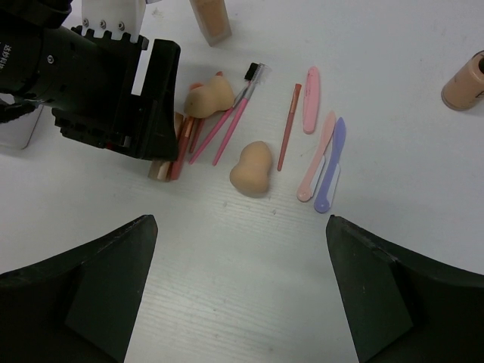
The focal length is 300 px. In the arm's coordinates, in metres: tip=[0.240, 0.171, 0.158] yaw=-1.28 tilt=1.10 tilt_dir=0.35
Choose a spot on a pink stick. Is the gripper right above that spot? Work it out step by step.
Pink stick: at (310, 110)
Where the gripper would land: (262, 237)
Offset right in the image ≈ 0.055 m
Offset up in the image ≈ 0.136 m
Image right, in the arm's axes = (cos(yaw), sin(yaw)) = (cos(-1.28), sin(-1.28)) = (0.287, -0.958)
Image up, in the arm's axes = (-sin(yaw), cos(yaw)) = (0.958, 0.287)
Move = offset right × image right + offset up × image up = 0.055 × (0.287, -0.958) + 0.136 × (0.958, 0.287) = (0.146, -0.014) m
Target = tip + move = (0.240, 0.171) + (0.146, -0.014) = (0.386, 0.157) m
Distance to move = √(0.146² + (-0.014)²) = 0.147 m
Lined up (within 0.02 m)? 0.147 ≥ 0.02, so no
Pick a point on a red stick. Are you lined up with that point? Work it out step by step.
Red stick: at (288, 125)
Where the gripper would land: (262, 237)
Offset right in the image ≈ 0.030 m
Offset up in the image ≈ 0.121 m
Image right, in the arm's axes = (cos(yaw), sin(yaw)) = (cos(-1.28), sin(-1.28)) = (0.287, -0.958)
Image up, in the arm's axes = (-sin(yaw), cos(yaw)) = (0.958, 0.287)
Move = offset right × image right + offset up × image up = 0.030 × (0.287, -0.958) + 0.121 × (0.958, 0.287) = (0.125, 0.006) m
Target = tip + move = (0.240, 0.171) + (0.125, 0.006) = (0.365, 0.177) m
Distance to move = √(0.125² + 0.006²) = 0.125 m
Lined up (within 0.02 m)? 0.125 ≥ 0.02, so no
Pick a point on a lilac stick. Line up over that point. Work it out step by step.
Lilac stick: at (332, 162)
Where the gripper would land: (262, 237)
Offset right in the image ≈ 0.074 m
Offset up in the image ≈ 0.076 m
Image right, in the arm's axes = (cos(yaw), sin(yaw)) = (cos(-1.28), sin(-1.28)) = (0.287, -0.958)
Image up, in the arm's axes = (-sin(yaw), cos(yaw)) = (0.958, 0.287)
Move = offset right × image right + offset up × image up = 0.074 × (0.287, -0.958) + 0.076 × (0.958, 0.287) = (0.094, -0.049) m
Target = tip + move = (0.240, 0.171) + (0.094, -0.049) = (0.334, 0.122) m
Distance to move = √(0.094² + (-0.049)²) = 0.106 m
Lined up before the move (within 0.02 m)? 0.106 ≥ 0.02, so no
